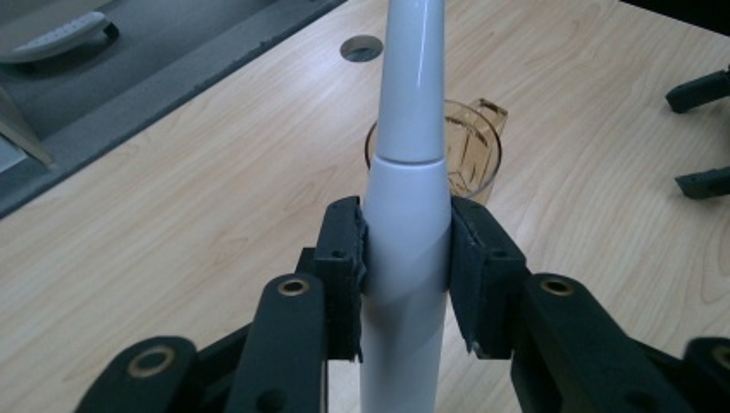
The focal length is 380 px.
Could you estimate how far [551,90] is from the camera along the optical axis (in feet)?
1.193

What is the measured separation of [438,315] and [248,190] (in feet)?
0.886

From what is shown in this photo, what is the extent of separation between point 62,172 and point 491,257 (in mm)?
1496

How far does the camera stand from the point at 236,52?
1420 millimetres

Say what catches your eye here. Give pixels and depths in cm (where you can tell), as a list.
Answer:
- amber glass mug (460,150)
- toothbrush (408,214): 8.6 cm

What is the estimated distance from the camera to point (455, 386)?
237 millimetres

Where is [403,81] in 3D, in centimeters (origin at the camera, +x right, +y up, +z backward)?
(0.8, 2.7, -8.1)

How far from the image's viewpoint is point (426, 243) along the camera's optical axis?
8.8 centimetres

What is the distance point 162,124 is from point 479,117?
12.83 inches

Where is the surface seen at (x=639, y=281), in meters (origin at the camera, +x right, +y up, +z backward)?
(0.192, -0.052, -0.260)

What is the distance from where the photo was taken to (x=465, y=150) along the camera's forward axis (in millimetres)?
253

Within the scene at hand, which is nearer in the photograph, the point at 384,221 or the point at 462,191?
the point at 384,221

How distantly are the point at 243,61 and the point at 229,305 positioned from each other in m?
1.320

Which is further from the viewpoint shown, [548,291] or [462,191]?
[462,191]

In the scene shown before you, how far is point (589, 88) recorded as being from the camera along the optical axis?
1.184 feet

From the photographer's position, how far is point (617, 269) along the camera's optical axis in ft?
0.872

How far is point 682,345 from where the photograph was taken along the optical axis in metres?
0.237

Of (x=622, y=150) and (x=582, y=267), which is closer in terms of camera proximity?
(x=582, y=267)
